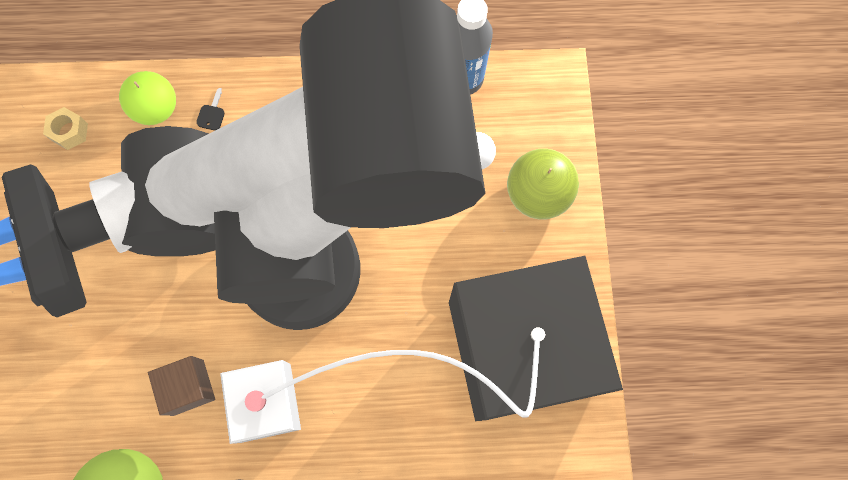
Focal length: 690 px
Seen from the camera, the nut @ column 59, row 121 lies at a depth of 31.1 inches.
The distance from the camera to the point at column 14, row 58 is 61.1 inches.
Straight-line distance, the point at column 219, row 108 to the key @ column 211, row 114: 0.5 inches.
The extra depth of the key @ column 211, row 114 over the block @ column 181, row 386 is 4.8 inches.
